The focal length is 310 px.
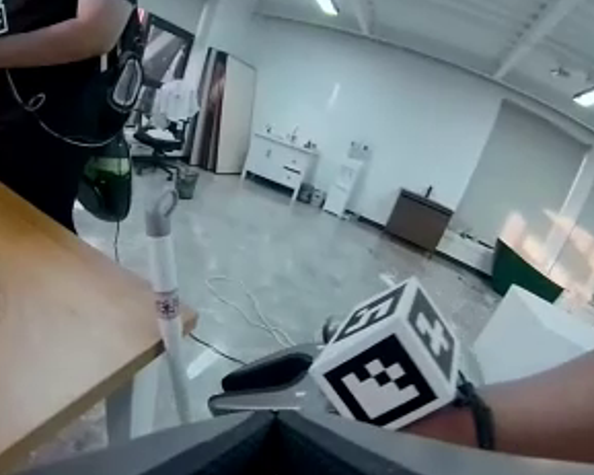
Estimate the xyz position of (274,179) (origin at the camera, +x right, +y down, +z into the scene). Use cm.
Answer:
(-35.1, -91.6, 486.9)

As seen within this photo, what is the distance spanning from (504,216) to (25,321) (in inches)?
206.63

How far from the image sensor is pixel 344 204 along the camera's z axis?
15.651ft

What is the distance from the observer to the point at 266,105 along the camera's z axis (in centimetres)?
488.6

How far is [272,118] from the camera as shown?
4.91m

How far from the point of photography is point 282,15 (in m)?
4.38

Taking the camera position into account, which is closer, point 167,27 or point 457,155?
point 167,27

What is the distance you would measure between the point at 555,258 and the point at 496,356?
3.37 m

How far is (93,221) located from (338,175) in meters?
3.54

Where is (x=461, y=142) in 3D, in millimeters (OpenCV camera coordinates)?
(2376, -1384, 4196)

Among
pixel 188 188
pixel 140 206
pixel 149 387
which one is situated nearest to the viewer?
pixel 149 387

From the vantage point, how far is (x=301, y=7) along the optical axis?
427.5 cm

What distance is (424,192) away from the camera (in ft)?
14.78

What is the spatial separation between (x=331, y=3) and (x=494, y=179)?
127.39 inches

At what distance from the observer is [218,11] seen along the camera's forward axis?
391.8 centimetres

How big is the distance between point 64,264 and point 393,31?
16.657 ft

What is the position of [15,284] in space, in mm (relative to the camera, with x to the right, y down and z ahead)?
(-314, 48, 266)

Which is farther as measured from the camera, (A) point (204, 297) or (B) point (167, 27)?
(B) point (167, 27)

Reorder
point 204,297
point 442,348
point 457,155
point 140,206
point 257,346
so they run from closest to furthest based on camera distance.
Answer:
1. point 442,348
2. point 257,346
3. point 204,297
4. point 140,206
5. point 457,155

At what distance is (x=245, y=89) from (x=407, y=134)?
2572 mm

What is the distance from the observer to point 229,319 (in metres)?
1.61

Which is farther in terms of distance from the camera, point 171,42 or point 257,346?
point 171,42

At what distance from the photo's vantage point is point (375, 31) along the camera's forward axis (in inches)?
161.99
